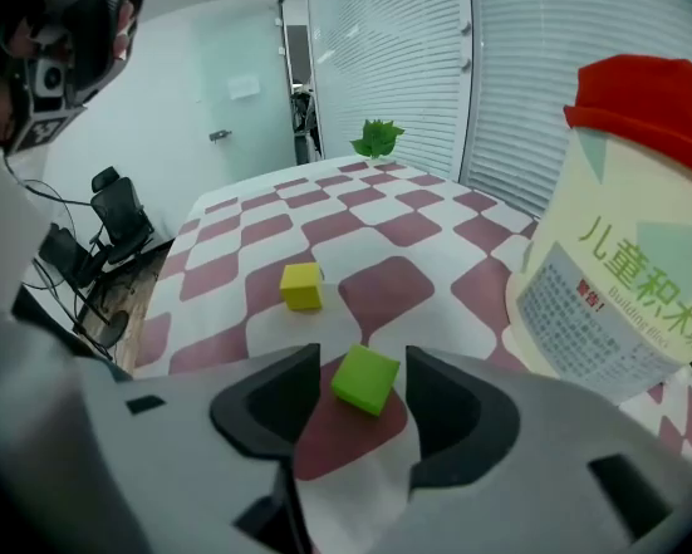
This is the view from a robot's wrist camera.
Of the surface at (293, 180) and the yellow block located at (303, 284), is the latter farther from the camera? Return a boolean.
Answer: false
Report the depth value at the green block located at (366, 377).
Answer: approximately 4.0 inches
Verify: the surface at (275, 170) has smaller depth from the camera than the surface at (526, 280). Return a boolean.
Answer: false
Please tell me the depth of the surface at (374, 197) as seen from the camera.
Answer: approximately 13.2 inches
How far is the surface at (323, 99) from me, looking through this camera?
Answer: approximately 36.5 inches
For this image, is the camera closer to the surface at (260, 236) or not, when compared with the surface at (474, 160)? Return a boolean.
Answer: true
